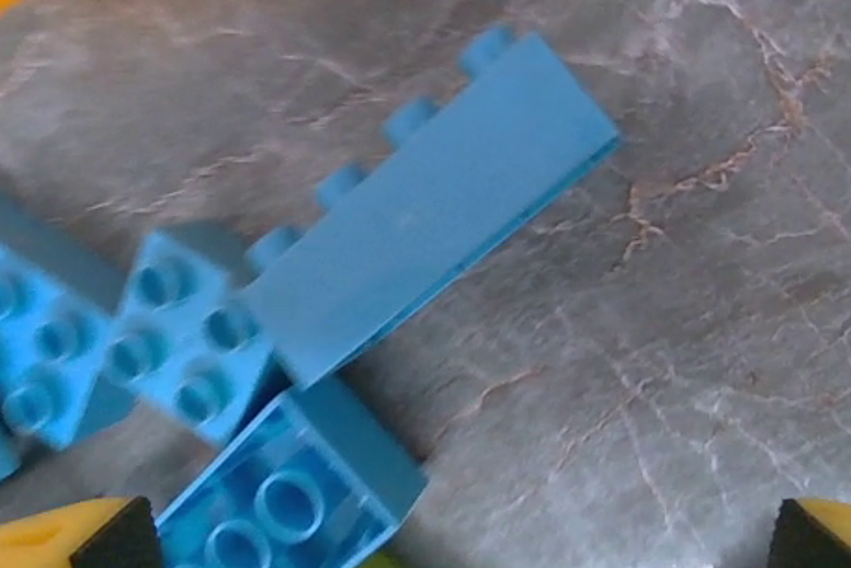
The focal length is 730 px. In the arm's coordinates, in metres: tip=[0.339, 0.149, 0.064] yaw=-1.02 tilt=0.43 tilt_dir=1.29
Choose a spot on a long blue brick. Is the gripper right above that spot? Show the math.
Long blue brick: at (427, 218)
Where the gripper would land: (539, 405)
Gap right in the image ≈ -0.012 m
Gap up in the image ≈ 0.038 m
Image right, in the arm's axes = (cos(yaw), sin(yaw)) = (cos(-1.02), sin(-1.02)) = (0.523, -0.852)
Image up, in the arm's axes = (-sin(yaw), cos(yaw)) = (0.852, 0.523)
Move = gap right × image right + gap up × image up = -0.012 × (0.523, -0.852) + 0.038 × (0.852, 0.523) = (0.026, 0.030) m
Goal = tip + move = (0.339, 0.149) + (0.026, 0.030) = (0.365, 0.179) m
Distance to move = √(0.026² + 0.030²) = 0.040 m
Lined up (within 0.02 m)? 0.040 ≥ 0.02, so no
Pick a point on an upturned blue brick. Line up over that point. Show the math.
Upturned blue brick: at (276, 533)
Where the gripper would land: (539, 405)
Gap right in the image ≈ -0.044 m
Gap up in the image ≈ -0.022 m
Image right, in the arm's axes = (cos(yaw), sin(yaw)) = (cos(-1.02), sin(-1.02)) = (0.523, -0.852)
Image up, in the arm's axes = (-sin(yaw), cos(yaw)) = (0.852, 0.523)
Move = gap right × image right + gap up × image up = -0.044 × (0.523, -0.852) + (-0.022) × (0.852, 0.523) = (-0.042, 0.026) m
Goal = tip + move = (0.339, 0.149) + (-0.042, 0.026) = (0.297, 0.175) m
Distance to move = √((-0.042)² + 0.026²) = 0.049 m
Lined up already (within 0.02 m)? 0.049 ≥ 0.02, so no
